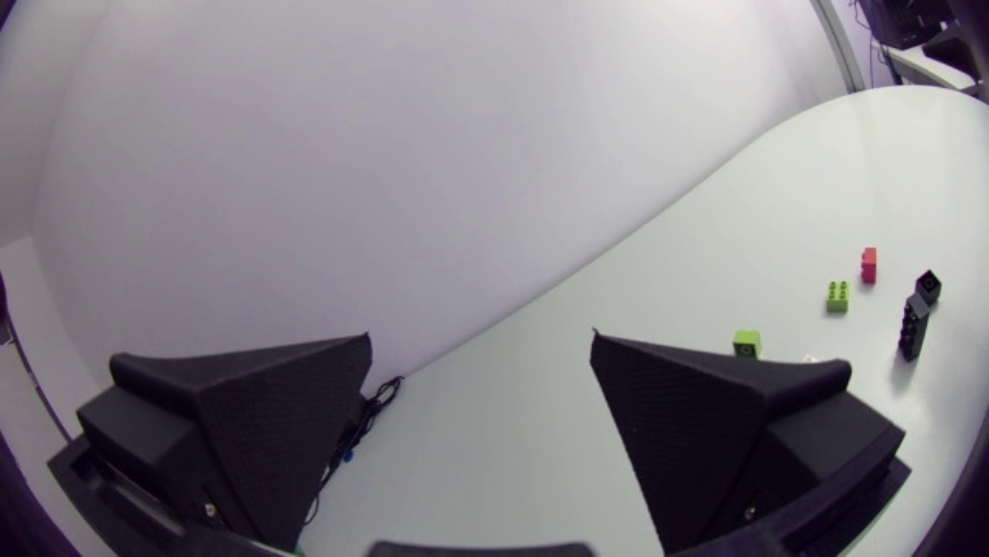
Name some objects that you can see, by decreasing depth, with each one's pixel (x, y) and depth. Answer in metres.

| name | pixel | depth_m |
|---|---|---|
| black cable | [388, 390] | 0.852 |
| green toy brick | [747, 344] | 0.297 |

